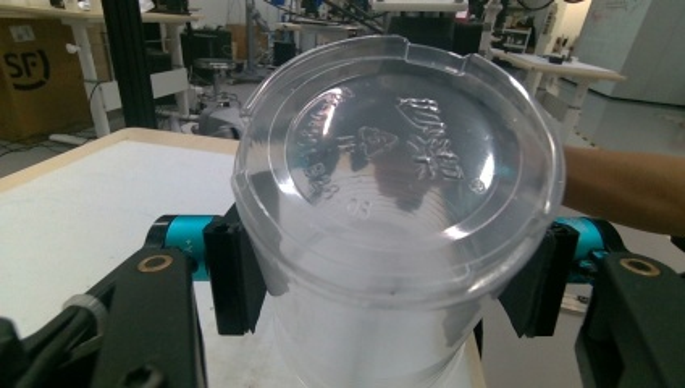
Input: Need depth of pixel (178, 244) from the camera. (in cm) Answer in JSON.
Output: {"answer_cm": 8.3}
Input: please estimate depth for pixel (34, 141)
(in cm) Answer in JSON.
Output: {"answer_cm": 207.0}
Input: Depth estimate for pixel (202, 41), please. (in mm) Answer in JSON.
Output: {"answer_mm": 3333}
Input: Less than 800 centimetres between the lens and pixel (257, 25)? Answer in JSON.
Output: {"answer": true}
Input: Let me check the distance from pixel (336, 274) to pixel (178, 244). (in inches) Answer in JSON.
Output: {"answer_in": 1.6}
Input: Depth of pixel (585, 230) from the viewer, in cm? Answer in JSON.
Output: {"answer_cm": 8.3}
